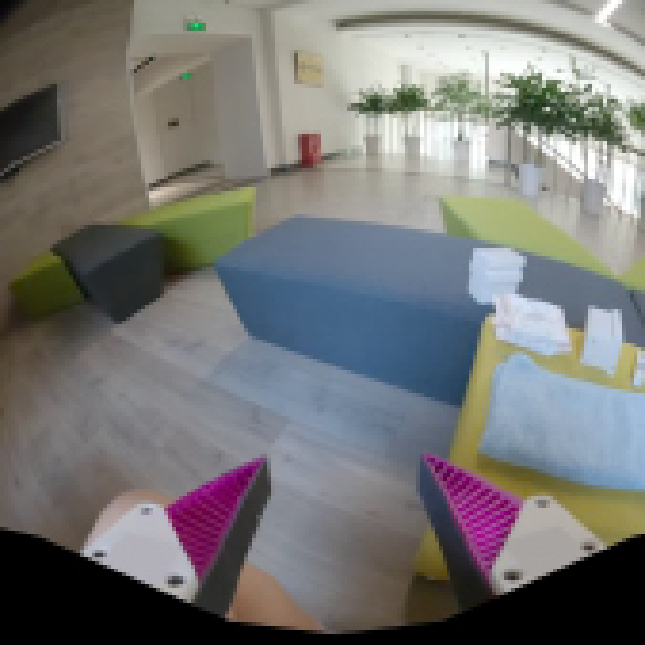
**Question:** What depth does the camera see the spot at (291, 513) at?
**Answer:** 71.2 centimeters.

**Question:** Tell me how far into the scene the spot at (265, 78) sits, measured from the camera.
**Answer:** 398.6 centimeters.

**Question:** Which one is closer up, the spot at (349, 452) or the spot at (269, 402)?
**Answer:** The spot at (349, 452).

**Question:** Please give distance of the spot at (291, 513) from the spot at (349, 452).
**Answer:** 23.2 centimeters.

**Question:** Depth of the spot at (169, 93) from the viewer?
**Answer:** 522.0 centimeters.

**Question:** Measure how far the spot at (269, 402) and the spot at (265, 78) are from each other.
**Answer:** 499.8 centimeters.

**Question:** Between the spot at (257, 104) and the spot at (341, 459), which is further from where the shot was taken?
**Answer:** The spot at (257, 104).

